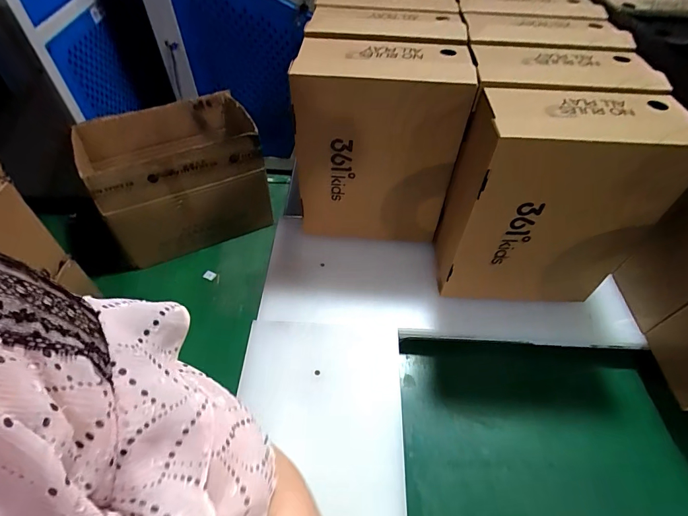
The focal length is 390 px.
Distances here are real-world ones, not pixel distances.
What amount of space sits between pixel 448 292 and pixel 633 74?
0.40 meters

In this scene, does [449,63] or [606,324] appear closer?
[449,63]

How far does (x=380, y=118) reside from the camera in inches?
21.20

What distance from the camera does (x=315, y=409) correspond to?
560 mm

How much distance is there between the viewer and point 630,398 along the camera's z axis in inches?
24.51

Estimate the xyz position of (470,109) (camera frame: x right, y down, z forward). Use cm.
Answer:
(16.9, -19.8, 52.0)

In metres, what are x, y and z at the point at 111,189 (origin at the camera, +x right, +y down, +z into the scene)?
(-0.790, -0.235, 1.324)

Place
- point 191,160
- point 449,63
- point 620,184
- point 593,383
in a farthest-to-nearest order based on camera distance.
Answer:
1. point 191,160
2. point 593,383
3. point 449,63
4. point 620,184

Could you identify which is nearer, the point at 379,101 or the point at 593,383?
the point at 379,101

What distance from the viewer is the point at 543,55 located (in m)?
0.56

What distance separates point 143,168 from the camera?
1.34m

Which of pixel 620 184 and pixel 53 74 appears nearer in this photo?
pixel 620 184

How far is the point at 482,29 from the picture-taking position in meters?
0.59

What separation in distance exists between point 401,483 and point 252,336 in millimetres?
296

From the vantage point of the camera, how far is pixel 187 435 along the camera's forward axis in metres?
0.20

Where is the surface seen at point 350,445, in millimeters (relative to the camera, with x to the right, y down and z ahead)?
(10, 259, 536)

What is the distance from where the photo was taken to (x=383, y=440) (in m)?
0.54

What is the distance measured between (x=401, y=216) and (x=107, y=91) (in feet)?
4.44

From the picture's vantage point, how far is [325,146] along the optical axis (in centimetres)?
60.2

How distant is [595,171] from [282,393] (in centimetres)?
50.3

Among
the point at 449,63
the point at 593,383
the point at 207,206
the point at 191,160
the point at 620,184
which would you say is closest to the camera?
the point at 620,184

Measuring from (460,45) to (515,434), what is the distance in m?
0.58

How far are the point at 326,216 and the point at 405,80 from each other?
28.9 cm
